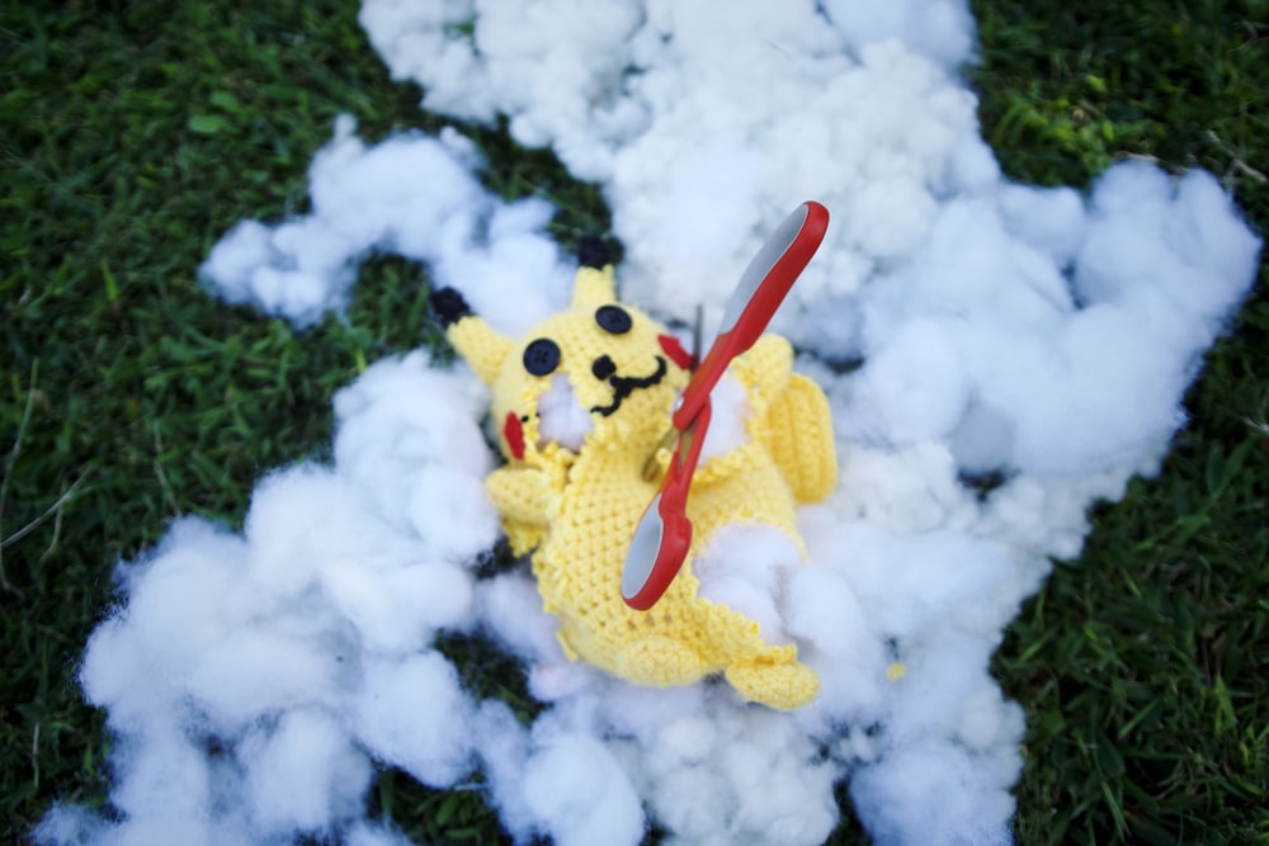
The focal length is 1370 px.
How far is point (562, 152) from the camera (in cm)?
78.3
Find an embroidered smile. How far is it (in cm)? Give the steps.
Location: (631, 386)
Edge pixels: (591, 410), (664, 364)
Span in the image = √((664 - 591)² + (410 - 364)²) = 86 px
Actual span ≈ 4.0 cm
Depth = focal length · actual span / span in the image = 1370 · 4.0 / 86 = 63.7 cm
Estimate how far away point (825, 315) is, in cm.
75.1
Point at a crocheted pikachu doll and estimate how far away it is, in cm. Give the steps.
Location: (604, 488)
Edge pixels: (452, 291), (798, 705)
Span in the image = √((798 - 452)² + (705 - 291)²) = 540 px
Actual span ≈ 25.6 cm
Depth = focal length · actual span / span in the image = 1370 · 25.6 / 540 = 64.9 cm
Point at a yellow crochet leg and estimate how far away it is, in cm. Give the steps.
Location: (659, 662)
Edge pixels: (614, 660), (704, 665)
Span in the image = √((704 - 614)² + (665 - 660)²) = 90 px
Actual span ≈ 4.1 cm
Depth = focal length · actual span / span in the image = 1370 · 4.1 / 90 = 62.4 cm
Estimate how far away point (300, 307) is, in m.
0.763
